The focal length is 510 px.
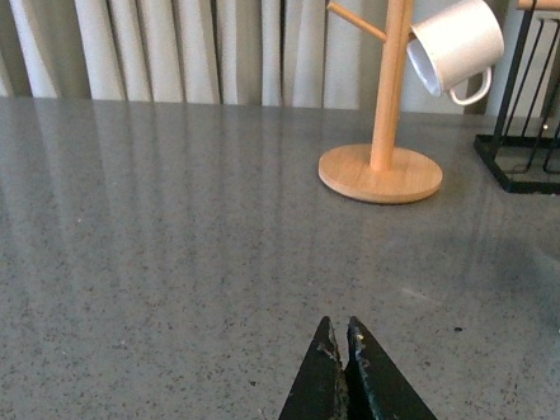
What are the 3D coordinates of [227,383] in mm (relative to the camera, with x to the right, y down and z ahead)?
(-29, 98, 283)

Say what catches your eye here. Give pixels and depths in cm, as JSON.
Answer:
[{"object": "small white cup", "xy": [456, 47], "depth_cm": 44.5}]

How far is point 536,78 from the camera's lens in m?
0.668

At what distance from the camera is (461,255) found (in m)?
0.410

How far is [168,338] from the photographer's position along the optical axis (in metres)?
0.316

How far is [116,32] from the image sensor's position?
0.709m

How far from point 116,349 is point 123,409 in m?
0.047

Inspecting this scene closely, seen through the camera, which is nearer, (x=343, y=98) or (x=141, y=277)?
(x=141, y=277)

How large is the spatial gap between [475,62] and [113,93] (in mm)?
520

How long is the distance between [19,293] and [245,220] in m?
0.188

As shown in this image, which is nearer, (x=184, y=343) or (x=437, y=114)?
(x=184, y=343)

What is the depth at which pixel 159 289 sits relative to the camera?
0.359 meters

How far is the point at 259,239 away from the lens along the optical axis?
0.423m

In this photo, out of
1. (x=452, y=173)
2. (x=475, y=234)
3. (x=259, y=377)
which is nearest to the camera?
(x=259, y=377)

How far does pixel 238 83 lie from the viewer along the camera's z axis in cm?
73.1

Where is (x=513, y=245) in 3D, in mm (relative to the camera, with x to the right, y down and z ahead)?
(199, 30, 427)

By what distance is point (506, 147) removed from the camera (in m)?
0.626

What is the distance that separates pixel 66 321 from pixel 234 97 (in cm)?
48.6
